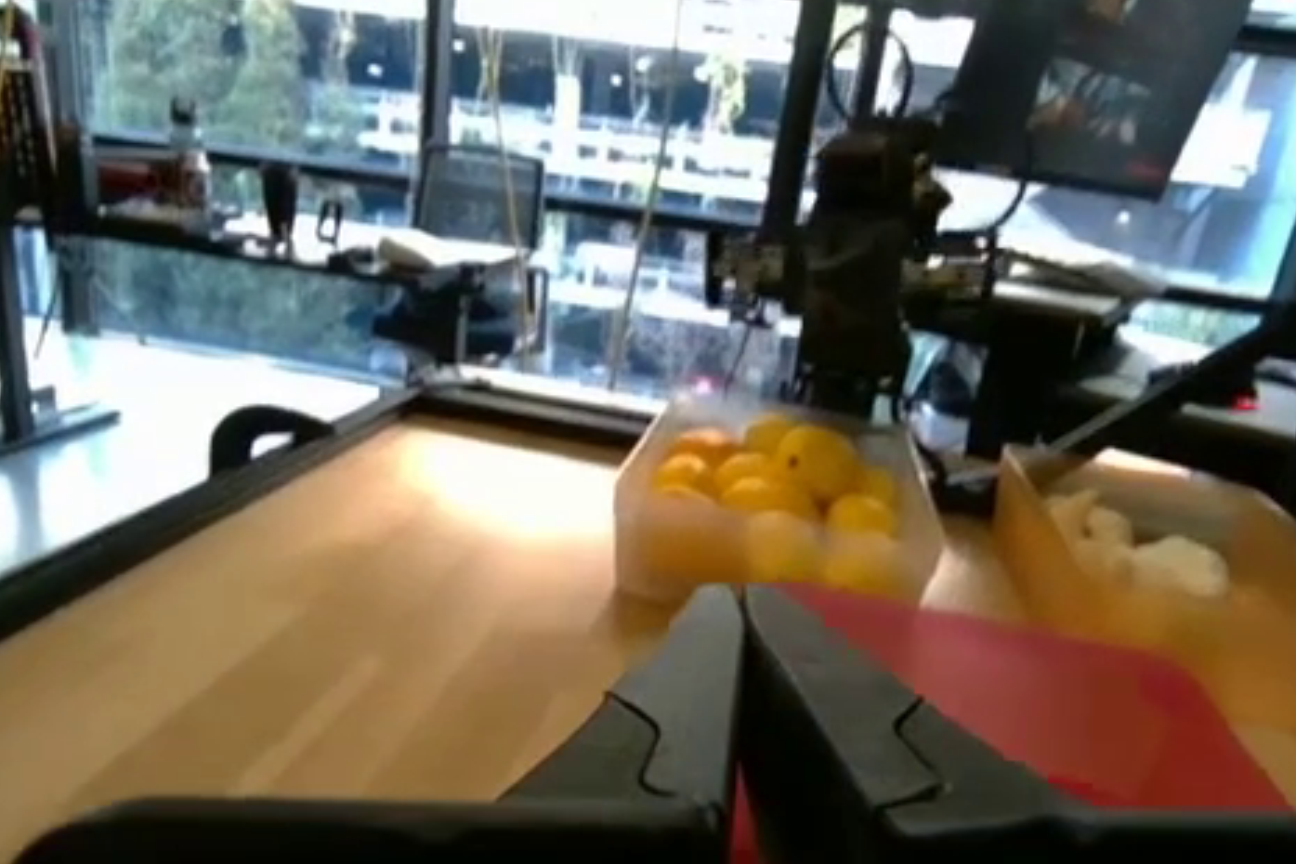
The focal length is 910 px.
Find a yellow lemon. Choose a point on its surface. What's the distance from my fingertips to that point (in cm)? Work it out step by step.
Where the fingertips would meet: pixel (738, 627), depth: about 11.0 cm
Yellow lemon: pixel (818, 455), depth: about 61.3 cm
Forward = object depth - fingertip depth = 61.3 - 11.0 = 50.3 cm
Right of the fingertips: about 10.1 cm
Down from the fingertips: about -2.8 cm
Total distance = sqrt(forward^2 + right^2 + down^2) = sqrt(50.3^2 + 10.1^2 + (-2.8)^2) = 51.4 cm
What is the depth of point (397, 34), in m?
3.345
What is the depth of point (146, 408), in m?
3.275
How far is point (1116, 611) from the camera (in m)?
0.479
